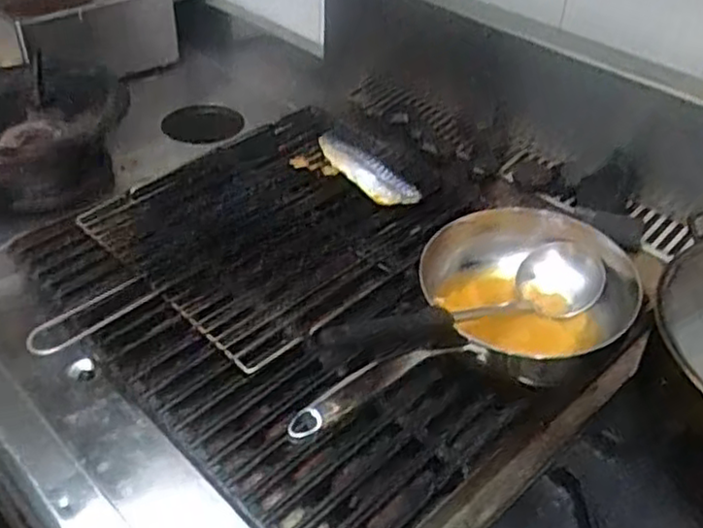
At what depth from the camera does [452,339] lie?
621 millimetres

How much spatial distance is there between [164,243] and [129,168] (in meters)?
0.563

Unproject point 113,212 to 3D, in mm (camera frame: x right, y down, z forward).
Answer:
(-289, -63, 868)

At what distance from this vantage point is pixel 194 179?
2.973 feet

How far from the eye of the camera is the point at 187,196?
0.898 m

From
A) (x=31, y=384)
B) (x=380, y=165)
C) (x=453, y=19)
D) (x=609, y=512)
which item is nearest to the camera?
(x=609, y=512)

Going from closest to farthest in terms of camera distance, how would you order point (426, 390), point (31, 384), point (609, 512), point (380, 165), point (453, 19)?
point (609, 512)
point (426, 390)
point (31, 384)
point (380, 165)
point (453, 19)

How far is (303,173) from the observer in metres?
0.917

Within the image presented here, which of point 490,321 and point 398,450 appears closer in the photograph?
point 398,450

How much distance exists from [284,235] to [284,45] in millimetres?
855

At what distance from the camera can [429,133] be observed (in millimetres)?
1008

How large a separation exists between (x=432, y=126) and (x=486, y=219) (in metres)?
0.309

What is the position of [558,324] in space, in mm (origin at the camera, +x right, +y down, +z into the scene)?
(206, 60, 712)

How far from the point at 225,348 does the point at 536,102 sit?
21.22 inches

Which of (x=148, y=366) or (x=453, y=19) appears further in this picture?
(x=453, y=19)

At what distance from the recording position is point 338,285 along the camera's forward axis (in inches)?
30.49

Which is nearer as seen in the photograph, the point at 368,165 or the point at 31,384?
the point at 31,384

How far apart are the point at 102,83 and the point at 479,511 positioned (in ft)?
3.074

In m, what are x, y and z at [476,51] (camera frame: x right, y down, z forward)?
(0.177, -0.302, 1.018)

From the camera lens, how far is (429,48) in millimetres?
1085

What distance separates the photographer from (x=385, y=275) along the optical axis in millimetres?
782

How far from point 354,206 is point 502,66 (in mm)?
308

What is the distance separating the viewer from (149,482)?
667 mm
